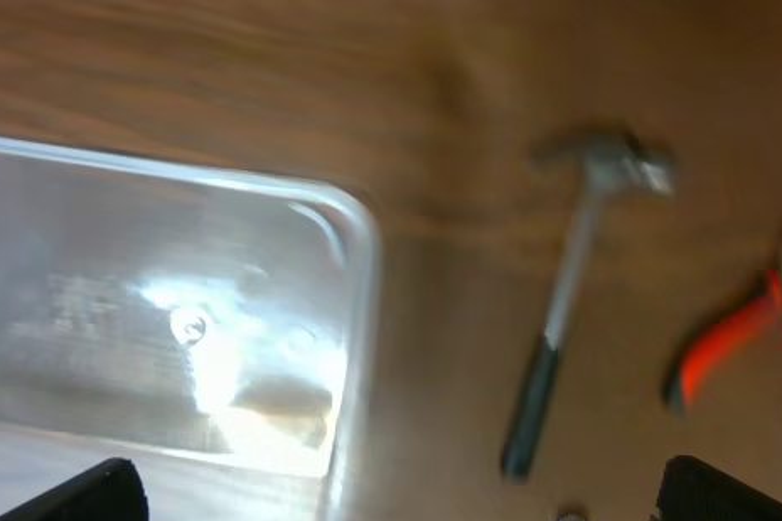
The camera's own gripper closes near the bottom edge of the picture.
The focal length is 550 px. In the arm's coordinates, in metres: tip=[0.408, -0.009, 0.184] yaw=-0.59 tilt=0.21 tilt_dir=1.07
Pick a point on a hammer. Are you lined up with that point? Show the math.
Hammer: pixel (536, 395)
Where the gripper would land: (400, 285)
Gap right in the image ≈ 0.072 m
Gap up in the image ≈ -0.057 m
Image right, in the arm's axes = (cos(yaw), sin(yaw)) = (cos(-0.59), sin(-0.59)) = (0.831, -0.556)
Image up, in the arm's axes = (-sin(yaw), cos(yaw)) = (0.556, 0.831)
Move = gap right · image right + gap up · image up = 0.072 · (0.831, -0.556) + (-0.057) · (0.556, 0.831) = (0.028, -0.087) m
Target = tip + move = (0.408, -0.009) + (0.028, -0.087) = (0.436, -0.096) m
Length of the move = √(0.028² + (-0.087)²) = 0.091 m
Lined up (within 0.02 m)? 0.091 ≥ 0.02, so no
